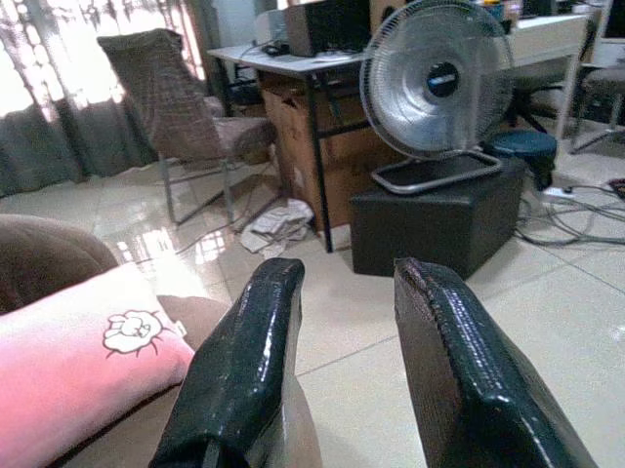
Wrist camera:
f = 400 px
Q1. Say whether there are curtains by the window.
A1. Yes, there are curtains by the window.

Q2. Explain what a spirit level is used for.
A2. A spirit level is used to check whether a surface is perfectly horizontal or vertical.

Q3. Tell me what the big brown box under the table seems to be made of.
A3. The big brown box seems to be made of cardboard.

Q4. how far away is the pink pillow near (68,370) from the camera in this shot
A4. about 518 mm

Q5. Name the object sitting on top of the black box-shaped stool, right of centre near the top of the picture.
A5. It is an electric fan with a round wire guard.

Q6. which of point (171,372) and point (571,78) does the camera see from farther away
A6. point (571,78)

